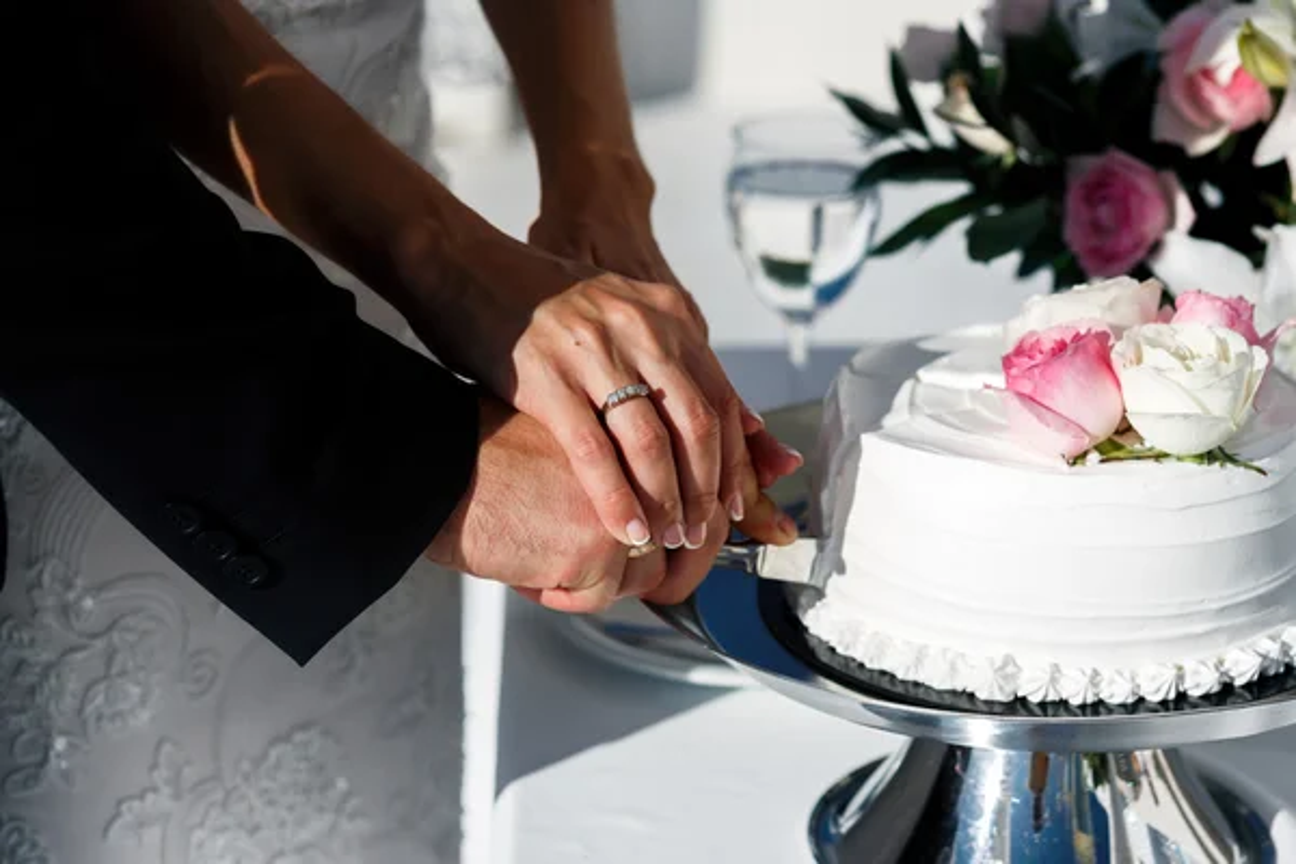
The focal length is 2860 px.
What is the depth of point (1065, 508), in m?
1.167
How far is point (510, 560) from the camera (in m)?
1.197
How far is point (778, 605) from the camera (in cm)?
127.3
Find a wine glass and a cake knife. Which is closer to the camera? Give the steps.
Wine glass: at (800, 212), depth ≈ 171.4 cm
Cake knife: at (776, 560), depth ≈ 125.5 cm
Compare the depths: 125.5 < 171.4
Closer to the camera: cake knife
